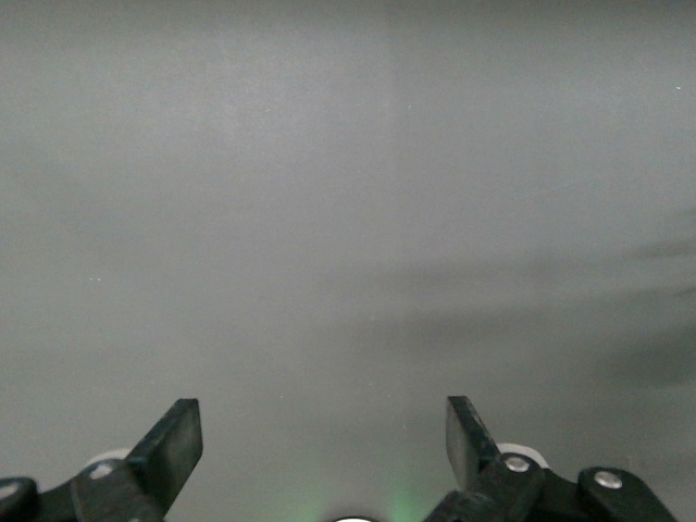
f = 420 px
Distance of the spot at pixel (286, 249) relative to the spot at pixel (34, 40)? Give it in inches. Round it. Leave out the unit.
16
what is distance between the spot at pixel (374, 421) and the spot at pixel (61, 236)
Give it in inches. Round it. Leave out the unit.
20
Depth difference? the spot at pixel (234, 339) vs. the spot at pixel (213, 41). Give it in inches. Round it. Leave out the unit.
3
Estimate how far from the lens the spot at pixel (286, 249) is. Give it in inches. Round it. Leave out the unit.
23
